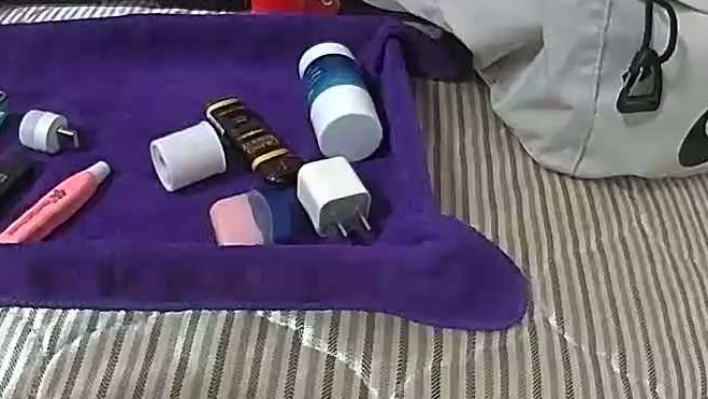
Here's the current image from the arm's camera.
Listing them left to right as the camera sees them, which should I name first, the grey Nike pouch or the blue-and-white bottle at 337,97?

the blue-and-white bottle

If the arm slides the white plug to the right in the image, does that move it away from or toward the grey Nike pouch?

toward

